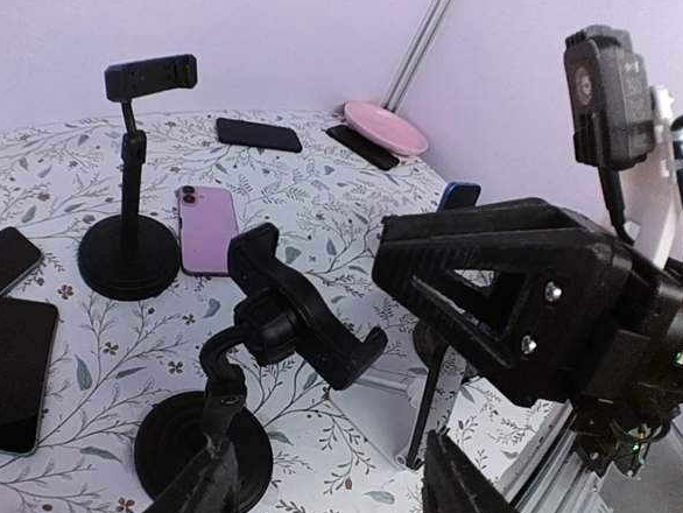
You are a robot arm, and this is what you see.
* **the spot at pixel (516, 482) depth value:** 0.369 m
* **the spot at pixel (262, 300) or the spot at pixel (480, 484) in front:** the spot at pixel (480, 484)
* **estimated depth of the spot at pixel (181, 351):** 0.337 m
* **the spot at pixel (206, 212) range from camera:** 0.462 m
* **the spot at pixel (171, 486) depth value:** 0.066 m
* **depth to the spot at pixel (301, 350):** 0.155 m
